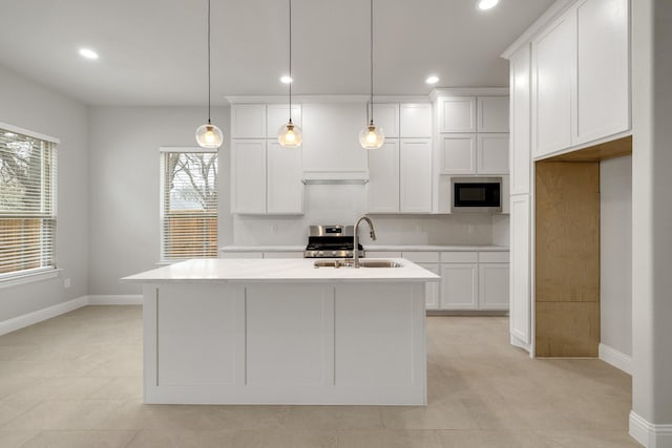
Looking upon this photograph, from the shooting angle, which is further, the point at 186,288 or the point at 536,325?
the point at 536,325

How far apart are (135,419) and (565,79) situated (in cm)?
380

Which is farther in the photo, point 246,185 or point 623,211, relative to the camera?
point 246,185

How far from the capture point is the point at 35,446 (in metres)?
2.05

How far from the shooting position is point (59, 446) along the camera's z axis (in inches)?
80.5

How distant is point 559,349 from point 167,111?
556 cm

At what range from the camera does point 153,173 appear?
5426 millimetres

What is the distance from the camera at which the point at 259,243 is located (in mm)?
5352

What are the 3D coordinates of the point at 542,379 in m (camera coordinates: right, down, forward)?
(1.58, 1.19, 2.91)

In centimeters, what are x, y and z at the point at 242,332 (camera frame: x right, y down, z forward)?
(-61, 71, 247)

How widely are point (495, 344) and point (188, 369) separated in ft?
9.29

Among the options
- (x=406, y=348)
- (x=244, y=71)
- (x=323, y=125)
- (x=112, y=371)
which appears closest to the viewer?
(x=406, y=348)

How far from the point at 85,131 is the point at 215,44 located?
307cm

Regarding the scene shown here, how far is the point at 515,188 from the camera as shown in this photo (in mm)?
3668

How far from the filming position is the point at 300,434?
2.15 m

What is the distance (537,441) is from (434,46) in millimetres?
3260

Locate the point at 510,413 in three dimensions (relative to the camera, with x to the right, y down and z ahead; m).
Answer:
(1.10, 1.20, 2.38)

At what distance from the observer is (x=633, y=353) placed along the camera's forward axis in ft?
7.06

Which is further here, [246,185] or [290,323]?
[246,185]

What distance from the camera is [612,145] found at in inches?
103

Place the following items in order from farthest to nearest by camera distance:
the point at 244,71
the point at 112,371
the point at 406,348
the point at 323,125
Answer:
the point at 323,125 > the point at 244,71 > the point at 112,371 > the point at 406,348

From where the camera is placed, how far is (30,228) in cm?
450

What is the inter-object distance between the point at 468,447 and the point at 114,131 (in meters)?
5.74
